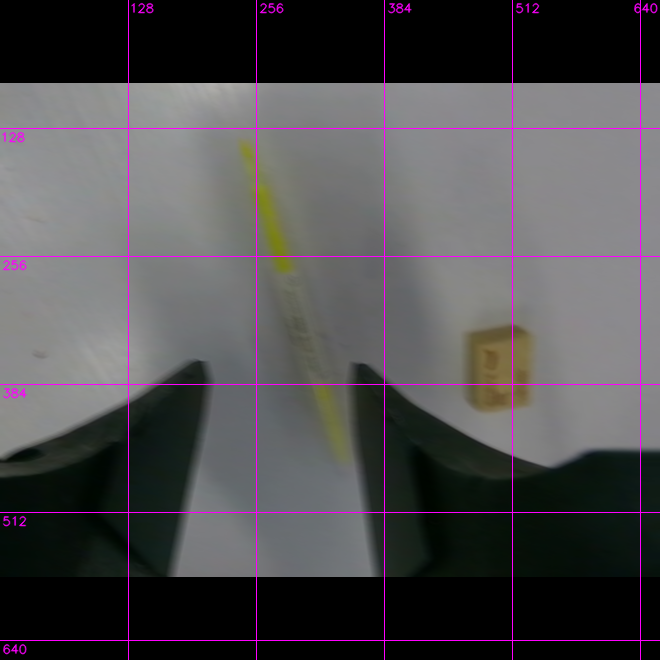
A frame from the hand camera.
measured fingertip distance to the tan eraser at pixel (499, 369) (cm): 9.3
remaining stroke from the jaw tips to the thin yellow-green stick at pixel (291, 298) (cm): 3.5
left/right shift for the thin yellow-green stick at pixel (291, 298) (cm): 0.4 right
